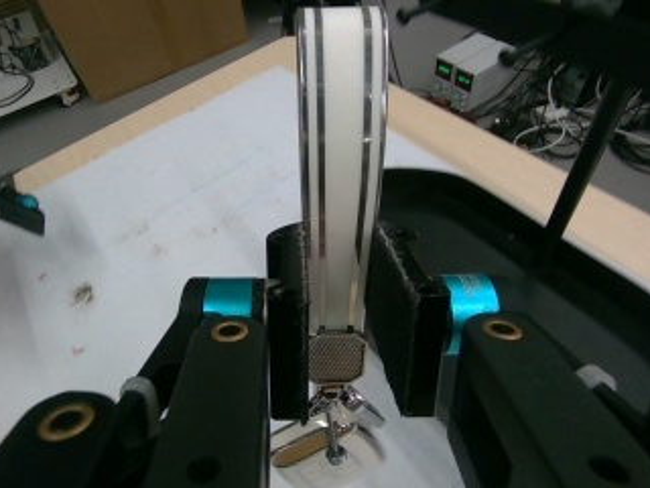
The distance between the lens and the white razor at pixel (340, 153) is nine centimetres.
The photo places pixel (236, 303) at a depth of eight centimetres.
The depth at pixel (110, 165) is forty-seven centimetres.
